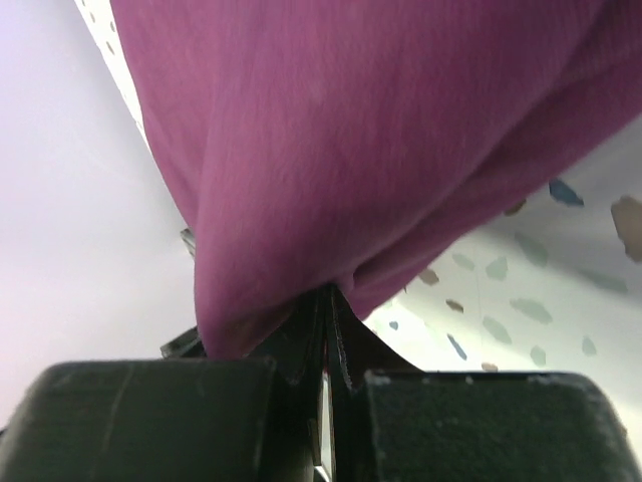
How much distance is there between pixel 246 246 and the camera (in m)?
0.110

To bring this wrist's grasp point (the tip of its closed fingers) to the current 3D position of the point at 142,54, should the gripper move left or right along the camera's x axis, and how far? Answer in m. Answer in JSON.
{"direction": "left", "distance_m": 0.079}

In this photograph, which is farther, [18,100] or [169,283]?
[169,283]

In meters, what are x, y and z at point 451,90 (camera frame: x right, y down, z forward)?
(0.024, -0.031, 0.077)

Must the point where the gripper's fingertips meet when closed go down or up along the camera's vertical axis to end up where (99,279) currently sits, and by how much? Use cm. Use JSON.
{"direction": "down", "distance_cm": 3.6}

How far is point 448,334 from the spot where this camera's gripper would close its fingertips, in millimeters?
98

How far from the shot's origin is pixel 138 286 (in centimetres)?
70.0

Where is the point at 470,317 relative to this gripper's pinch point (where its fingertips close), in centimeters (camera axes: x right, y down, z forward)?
(7.1, 1.7, 4.3)

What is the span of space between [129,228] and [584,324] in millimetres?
676

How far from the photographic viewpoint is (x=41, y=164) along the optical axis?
56.4 centimetres

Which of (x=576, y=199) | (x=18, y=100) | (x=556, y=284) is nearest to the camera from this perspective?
(x=576, y=199)

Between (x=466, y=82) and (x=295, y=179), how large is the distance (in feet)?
0.143

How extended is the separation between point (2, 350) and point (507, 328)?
2.397 feet

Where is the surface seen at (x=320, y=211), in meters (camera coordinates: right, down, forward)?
(-0.002, -0.009, 0.099)

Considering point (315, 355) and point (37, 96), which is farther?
point (37, 96)

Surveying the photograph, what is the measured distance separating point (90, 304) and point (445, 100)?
0.731 metres

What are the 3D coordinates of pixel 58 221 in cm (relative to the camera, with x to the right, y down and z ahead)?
(-41.3, -4.0, 59.6)

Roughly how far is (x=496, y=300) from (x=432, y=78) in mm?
123

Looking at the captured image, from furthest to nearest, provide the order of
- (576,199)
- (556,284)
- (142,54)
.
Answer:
(142,54) → (556,284) → (576,199)

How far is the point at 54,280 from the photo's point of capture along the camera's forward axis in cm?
61.7

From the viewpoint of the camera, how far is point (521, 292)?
159 millimetres

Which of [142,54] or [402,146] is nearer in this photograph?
[402,146]

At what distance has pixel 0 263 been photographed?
569 millimetres

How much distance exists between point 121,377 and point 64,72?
67.5 centimetres

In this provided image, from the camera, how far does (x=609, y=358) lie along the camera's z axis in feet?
0.465

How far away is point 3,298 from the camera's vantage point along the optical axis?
58.3cm

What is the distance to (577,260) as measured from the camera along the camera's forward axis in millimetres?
132
